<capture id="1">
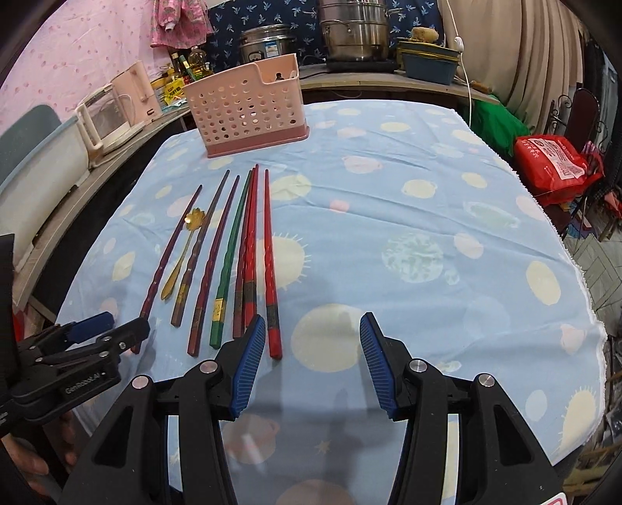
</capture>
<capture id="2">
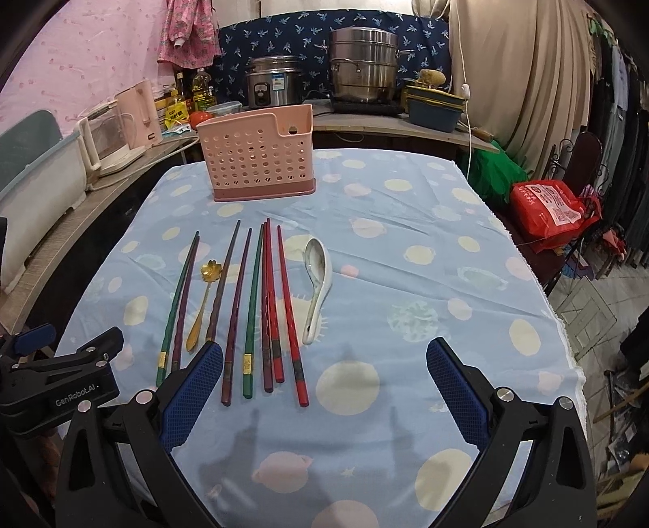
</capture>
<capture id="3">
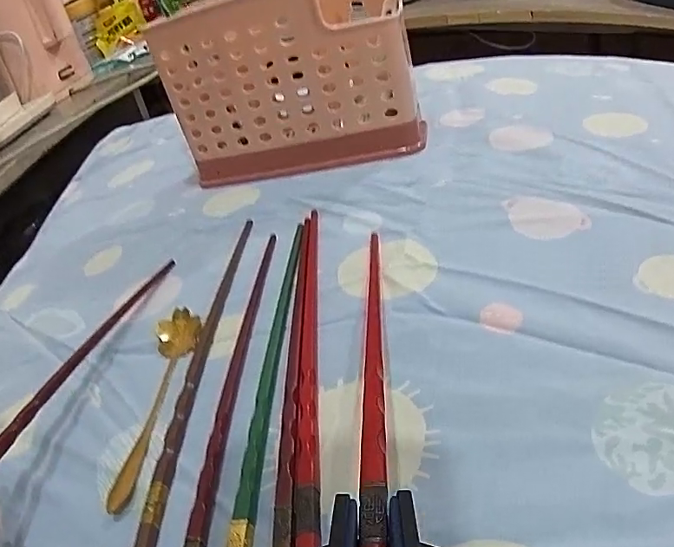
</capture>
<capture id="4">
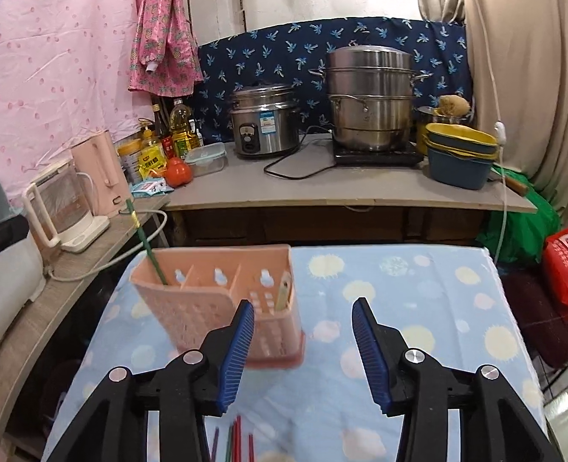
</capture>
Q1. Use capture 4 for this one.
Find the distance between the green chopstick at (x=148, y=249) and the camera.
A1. 30.1 cm.

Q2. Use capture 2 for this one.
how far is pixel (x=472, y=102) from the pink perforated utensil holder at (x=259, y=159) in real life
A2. 113.1 cm.

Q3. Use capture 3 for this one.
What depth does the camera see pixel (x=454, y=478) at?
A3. 17.7 cm.

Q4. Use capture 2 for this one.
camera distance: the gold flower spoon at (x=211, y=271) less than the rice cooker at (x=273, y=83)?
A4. Yes.

